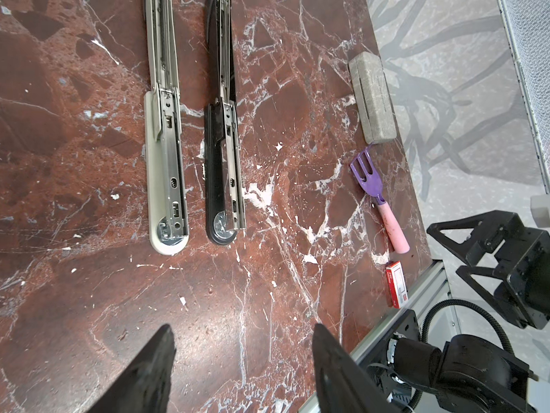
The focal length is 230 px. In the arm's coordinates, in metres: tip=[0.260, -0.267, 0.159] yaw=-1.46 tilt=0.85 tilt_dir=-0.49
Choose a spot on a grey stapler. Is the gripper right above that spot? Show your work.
Grey stapler: at (164, 143)
Going straight down, the gripper lands at: (153, 293)
Offset right in the picture: about -0.007 m, ignoring height (the point only appears right of the landing spot because of the viewpoint)
Offset up in the picture: about 0.129 m
Picture right, in the arm's axes = (cos(yaw), sin(yaw)) = (cos(-1.46), sin(-1.46)) = (0.111, -0.994)
Picture up, in the arm's axes = (-sin(yaw), cos(yaw)) = (0.994, 0.111)
Move = offset right * picture right + offset up * picture up = -0.007 * (0.111, -0.994) + 0.129 * (0.994, 0.111) = (0.127, 0.021) m
New position = tip + move = (0.260, -0.267) + (0.127, 0.021) = (0.387, -0.246) m
Distance to move = sqrt(0.127^2 + 0.021^2) = 0.129 m
Lined up (within 0.02 m)? 0.129 >= 0.02, so no
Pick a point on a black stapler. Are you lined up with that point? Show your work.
Black stapler: at (224, 143)
Going straight down, the gripper lands at: (153, 293)
Offset right in the picture: about 0.056 m
Offset up in the picture: about 0.144 m
Picture right, in the arm's axes = (cos(yaw), sin(yaw)) = (cos(-1.46), sin(-1.46)) = (0.111, -0.994)
Picture up, in the arm's axes = (-sin(yaw), cos(yaw)) = (0.994, 0.111)
Move = offset right * picture right + offset up * picture up = 0.056 * (0.111, -0.994) + 0.144 * (0.994, 0.111) = (0.149, -0.040) m
New position = tip + move = (0.260, -0.267) + (0.149, -0.040) = (0.409, -0.307) m
Distance to move = sqrt(0.149^2 + (-0.040)^2) = 0.154 m
Lined up (within 0.02 m)? 0.154 >= 0.02, so no
